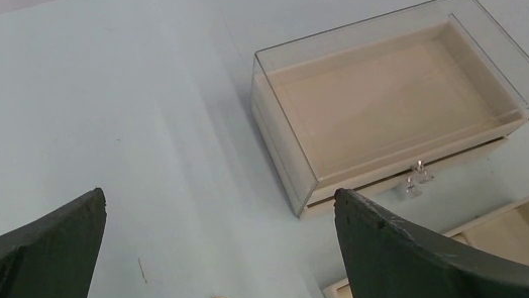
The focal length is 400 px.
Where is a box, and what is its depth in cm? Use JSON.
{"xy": [428, 83], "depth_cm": 41.4}
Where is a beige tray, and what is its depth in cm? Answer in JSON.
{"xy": [507, 233], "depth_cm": 38.3}
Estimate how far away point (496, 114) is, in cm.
39.2
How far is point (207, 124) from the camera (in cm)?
44.4
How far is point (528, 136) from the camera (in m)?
0.43
